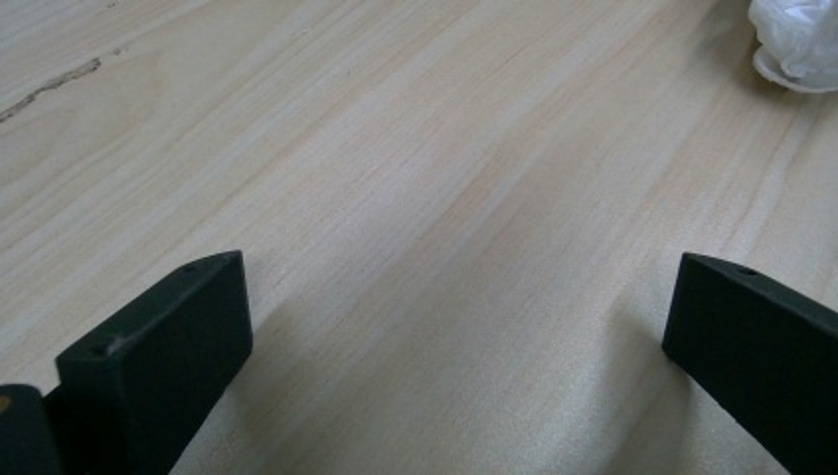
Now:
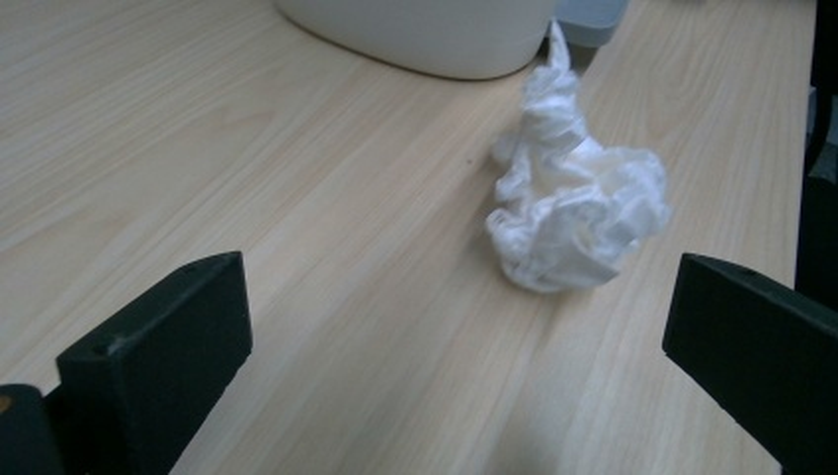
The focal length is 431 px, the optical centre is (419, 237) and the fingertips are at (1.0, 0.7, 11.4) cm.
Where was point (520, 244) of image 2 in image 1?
[802, 25]
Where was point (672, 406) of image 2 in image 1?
out of view
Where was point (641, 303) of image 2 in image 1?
out of view
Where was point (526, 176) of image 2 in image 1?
out of view
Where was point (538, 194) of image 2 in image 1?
out of view
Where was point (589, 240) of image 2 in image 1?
out of view
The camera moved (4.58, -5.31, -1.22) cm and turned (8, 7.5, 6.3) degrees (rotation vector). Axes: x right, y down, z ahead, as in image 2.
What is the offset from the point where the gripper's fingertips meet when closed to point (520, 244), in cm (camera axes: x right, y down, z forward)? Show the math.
In image 1: (802, 25)
Lens distortion: small
Without the rotation = (802, 25) rotated by (-8, -7.5, -6.3) degrees = (675, 79)
Disparity in y = 79 - 244 = -165 px
Pixels from centre = 79 - 237 = -158 px
Depth = (focal length * move down - pixels from centre * move ahead) / disparity = (431 * (-5.31) - (-158) * (-1.22)) / (-165) = (-2288.61 - 192.76) / (-165) = -2481.37 / (-165) = 15.0 cm
Right of the camera = (x - centre x) * depth / focal length = (520 - 419) * 15.0 / 431 = 3.5 cm
Down from the camera = (y - centre y) * depth / focal length = (244 - 237) * 15.0 / 431 = 0.2 cm
From the fingertips = (right, down, depth) - fingertips = (3.5, 0.2, 15.0) - (1.0, 0.7, 11.4) = (2.5, -0.5, 3.6) cm
Would the fingertips close on that exact spot? no
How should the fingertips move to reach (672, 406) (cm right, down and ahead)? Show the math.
In image 1: out of view, so can't triangulate
Depth by eye: about 14.0 cm
Right of the camera = (x - centre x) * depth / focal length = (672 - 419) * 14.0 / 431 = 8.2 cm
Down from the camera = (y - centre y) * depth / focal length = (406 - 237) * 14.0 / 431 = 5.5 cm
From the fingertips = (right, down, depth) - fingertips = (8.2, 5.5, 14.0) - (1.0, 0.7, 11.4) = (7.2, 4.8, 2.6) cm
Would the fingertips close on that exact spot? no
